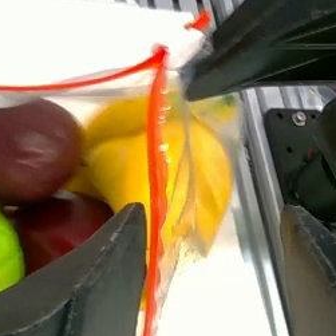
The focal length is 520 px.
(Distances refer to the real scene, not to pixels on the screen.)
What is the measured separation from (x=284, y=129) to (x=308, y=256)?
1.380 ft

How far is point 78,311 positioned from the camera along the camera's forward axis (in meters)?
0.083

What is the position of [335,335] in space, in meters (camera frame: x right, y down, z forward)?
(0.029, 0.029, 0.087)

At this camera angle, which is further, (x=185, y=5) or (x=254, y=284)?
(x=185, y=5)

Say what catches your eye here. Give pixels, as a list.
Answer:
- bananas (184, 162)
- zipper strip (153, 178)

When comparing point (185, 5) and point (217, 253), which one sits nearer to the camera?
point (217, 253)

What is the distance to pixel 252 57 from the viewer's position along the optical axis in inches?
7.24

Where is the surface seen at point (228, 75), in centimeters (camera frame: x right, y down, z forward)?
(2.2, -3.4, 19.1)

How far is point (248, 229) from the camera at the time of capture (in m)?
0.472

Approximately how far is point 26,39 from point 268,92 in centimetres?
24.7

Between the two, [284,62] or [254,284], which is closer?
[284,62]

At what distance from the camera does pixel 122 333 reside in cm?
11.7

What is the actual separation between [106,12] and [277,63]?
0.385 meters

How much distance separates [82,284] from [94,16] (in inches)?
18.99

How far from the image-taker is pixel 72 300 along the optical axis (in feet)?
0.277

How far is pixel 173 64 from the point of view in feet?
0.631

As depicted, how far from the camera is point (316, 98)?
1.831 ft

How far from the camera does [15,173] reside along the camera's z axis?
0.891 feet
